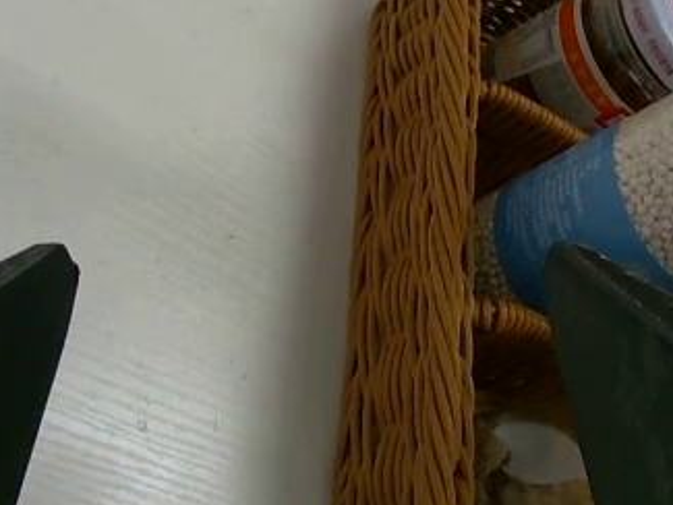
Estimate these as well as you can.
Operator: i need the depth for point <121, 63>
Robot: roughly 27.0 centimetres
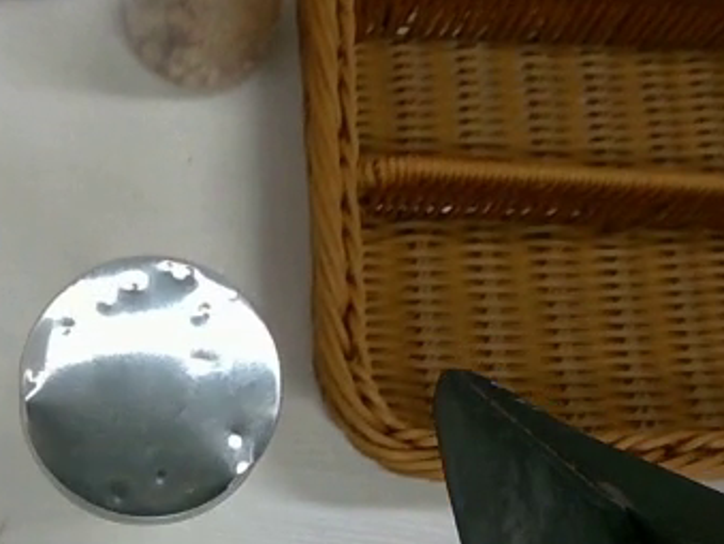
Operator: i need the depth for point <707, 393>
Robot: roughly 36.5 centimetres
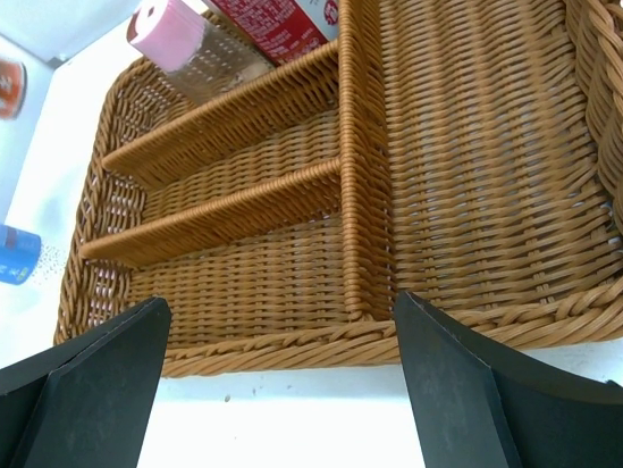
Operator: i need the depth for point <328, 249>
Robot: roughly 28.7 centimetres
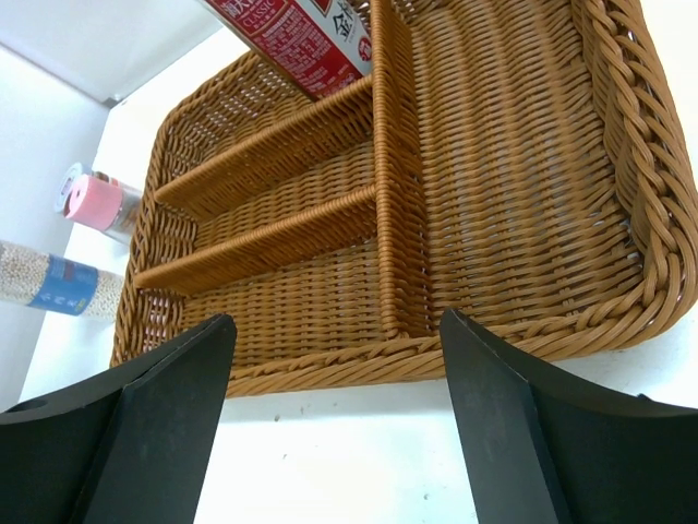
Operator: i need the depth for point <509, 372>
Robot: roughly 8.8 centimetres
